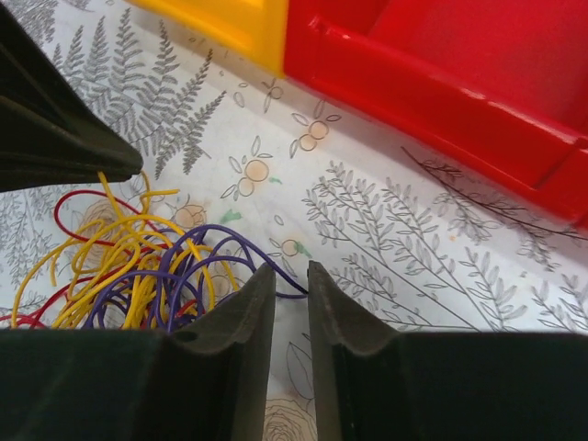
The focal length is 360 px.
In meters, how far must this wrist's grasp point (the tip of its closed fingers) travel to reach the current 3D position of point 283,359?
0.05

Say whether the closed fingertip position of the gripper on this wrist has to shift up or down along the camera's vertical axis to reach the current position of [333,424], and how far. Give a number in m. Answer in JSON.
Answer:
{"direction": "down", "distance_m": 0.020}

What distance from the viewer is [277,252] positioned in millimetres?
174

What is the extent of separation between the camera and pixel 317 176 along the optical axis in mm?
173

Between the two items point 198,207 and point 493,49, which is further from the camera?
point 198,207

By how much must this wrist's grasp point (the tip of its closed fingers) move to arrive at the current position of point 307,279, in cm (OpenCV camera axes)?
(0.7, 0.7, 1.9)

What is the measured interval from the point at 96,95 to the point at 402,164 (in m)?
0.19

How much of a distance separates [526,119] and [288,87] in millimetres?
112

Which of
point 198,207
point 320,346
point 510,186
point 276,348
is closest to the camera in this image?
point 320,346

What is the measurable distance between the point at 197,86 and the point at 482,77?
14.3cm

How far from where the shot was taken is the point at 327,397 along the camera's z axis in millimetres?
76

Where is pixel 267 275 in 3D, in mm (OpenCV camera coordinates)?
(-9, 18, 127)

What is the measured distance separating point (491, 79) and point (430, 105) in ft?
0.17

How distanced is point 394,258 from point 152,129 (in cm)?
15.1

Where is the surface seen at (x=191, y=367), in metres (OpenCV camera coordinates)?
(-0.013, 0.018, 0.045)

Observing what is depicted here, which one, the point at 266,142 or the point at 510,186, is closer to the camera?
the point at 510,186

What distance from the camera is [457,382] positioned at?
31mm

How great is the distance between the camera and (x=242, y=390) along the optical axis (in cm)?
6.7

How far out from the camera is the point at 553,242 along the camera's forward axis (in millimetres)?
141

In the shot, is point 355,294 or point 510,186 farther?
point 355,294

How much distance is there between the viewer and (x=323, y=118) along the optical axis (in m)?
0.18

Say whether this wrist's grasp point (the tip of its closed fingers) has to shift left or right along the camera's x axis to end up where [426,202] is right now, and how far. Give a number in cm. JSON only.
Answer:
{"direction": "right", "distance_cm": 5.9}

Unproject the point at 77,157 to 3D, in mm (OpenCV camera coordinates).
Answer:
(-80, -25, 132)

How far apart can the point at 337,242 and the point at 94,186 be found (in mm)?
150

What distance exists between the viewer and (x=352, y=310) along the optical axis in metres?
0.09

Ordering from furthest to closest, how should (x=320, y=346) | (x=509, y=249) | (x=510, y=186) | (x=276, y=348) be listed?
(x=276, y=348) > (x=509, y=249) > (x=510, y=186) > (x=320, y=346)

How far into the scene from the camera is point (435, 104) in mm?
121
